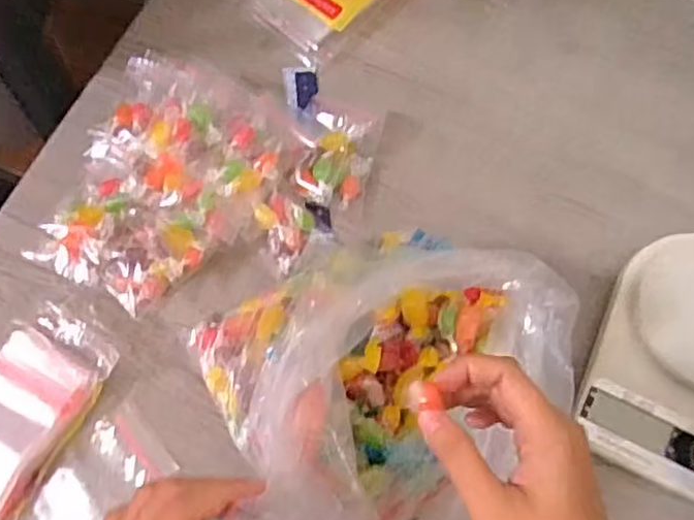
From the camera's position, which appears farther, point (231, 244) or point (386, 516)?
point (231, 244)

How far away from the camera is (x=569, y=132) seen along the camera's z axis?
1.931 feet

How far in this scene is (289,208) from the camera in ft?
1.708

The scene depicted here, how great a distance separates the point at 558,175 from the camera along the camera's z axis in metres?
0.575

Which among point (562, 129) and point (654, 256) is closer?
point (654, 256)

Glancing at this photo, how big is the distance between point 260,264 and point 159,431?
13.7 centimetres

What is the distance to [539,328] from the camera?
42.3 cm

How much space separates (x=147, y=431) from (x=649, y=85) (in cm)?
49.2

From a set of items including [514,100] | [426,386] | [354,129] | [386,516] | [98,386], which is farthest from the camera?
[514,100]

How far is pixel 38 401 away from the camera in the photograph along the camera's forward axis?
0.454 metres

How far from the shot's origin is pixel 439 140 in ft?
1.890

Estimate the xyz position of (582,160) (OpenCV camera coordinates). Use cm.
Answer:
(19.4, -8.3, 57.9)

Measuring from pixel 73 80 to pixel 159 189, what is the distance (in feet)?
0.638

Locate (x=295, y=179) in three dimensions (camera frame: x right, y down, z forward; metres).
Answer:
(-0.039, -0.062, 0.525)

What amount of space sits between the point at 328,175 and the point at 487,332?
0.585 feet

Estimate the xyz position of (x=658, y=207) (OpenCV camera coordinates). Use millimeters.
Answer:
(245, -42, 558)

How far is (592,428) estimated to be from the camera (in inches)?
18.86

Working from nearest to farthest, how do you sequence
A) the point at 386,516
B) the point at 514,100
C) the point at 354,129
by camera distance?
the point at 386,516
the point at 354,129
the point at 514,100

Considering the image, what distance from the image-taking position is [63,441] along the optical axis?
45.8cm

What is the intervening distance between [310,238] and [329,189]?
4.0 cm

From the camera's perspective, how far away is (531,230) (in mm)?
556

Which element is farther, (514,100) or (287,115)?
(514,100)

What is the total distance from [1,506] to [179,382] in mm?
132
